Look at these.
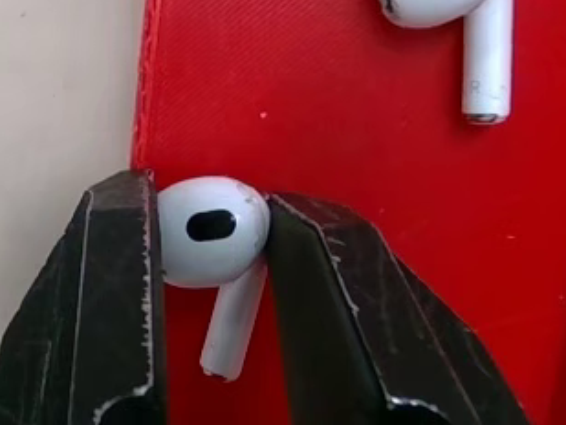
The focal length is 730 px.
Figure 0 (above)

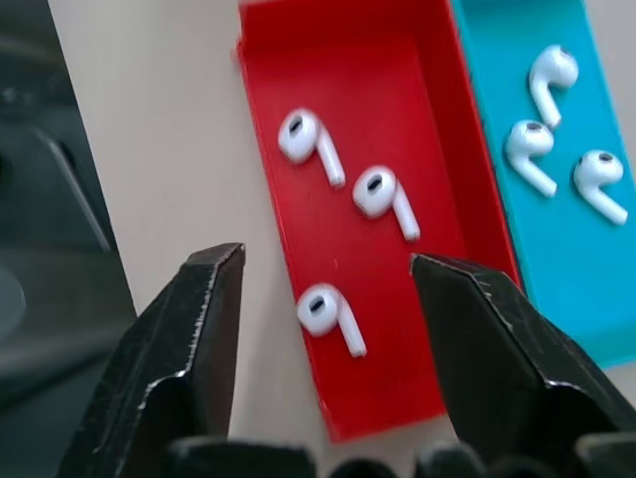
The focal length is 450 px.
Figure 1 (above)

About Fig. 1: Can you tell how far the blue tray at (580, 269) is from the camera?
19.0 centimetres
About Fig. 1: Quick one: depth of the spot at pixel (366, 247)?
18.5 centimetres
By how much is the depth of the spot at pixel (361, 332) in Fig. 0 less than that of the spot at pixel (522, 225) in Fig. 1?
12.0 centimetres
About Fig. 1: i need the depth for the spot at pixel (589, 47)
20.0 centimetres
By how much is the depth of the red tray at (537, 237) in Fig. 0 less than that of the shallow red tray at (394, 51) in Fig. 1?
6.9 centimetres
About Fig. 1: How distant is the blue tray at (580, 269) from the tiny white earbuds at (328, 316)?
10.7 centimetres
